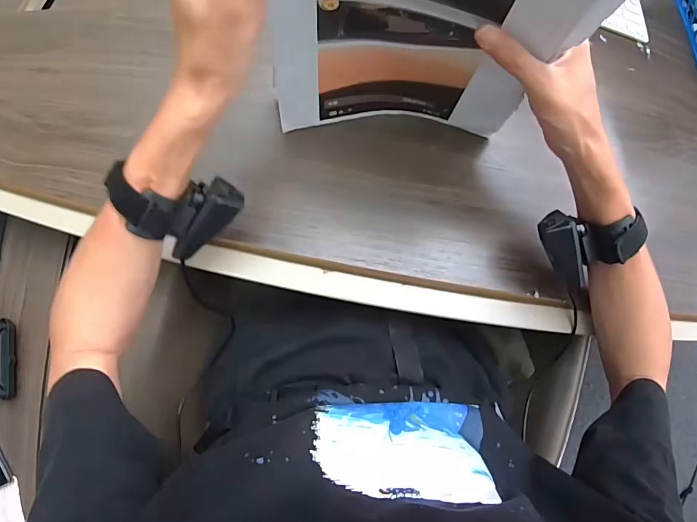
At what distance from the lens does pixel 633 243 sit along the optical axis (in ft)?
1.02

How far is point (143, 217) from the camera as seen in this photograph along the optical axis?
10.98 inches

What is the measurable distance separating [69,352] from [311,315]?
0.24 meters

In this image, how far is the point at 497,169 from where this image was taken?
17.41 inches

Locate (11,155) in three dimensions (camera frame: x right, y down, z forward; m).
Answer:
(-0.387, -0.113, 0.399)

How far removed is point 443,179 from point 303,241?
0.15 m

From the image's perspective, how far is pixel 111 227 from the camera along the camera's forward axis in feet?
0.90

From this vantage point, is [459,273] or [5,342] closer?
[459,273]

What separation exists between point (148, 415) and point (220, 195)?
334 millimetres

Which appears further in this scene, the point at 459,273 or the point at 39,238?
the point at 39,238

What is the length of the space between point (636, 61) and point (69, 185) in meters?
0.74

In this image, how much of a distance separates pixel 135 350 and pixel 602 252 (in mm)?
504

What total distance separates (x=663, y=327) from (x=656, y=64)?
0.41 metres

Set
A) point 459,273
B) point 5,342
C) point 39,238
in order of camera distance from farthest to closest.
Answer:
point 39,238 → point 5,342 → point 459,273

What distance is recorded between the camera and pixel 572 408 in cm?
51.6

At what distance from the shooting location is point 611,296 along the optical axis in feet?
1.15

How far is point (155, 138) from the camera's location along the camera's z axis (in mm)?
253

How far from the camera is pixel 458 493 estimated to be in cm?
29.0

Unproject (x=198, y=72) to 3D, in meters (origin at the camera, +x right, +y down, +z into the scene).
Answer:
(-0.086, -0.109, 0.233)

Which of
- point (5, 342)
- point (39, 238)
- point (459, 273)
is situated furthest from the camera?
point (39, 238)

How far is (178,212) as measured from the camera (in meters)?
0.31

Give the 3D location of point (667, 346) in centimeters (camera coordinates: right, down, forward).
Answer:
(31.5, 9.3, 35.2)
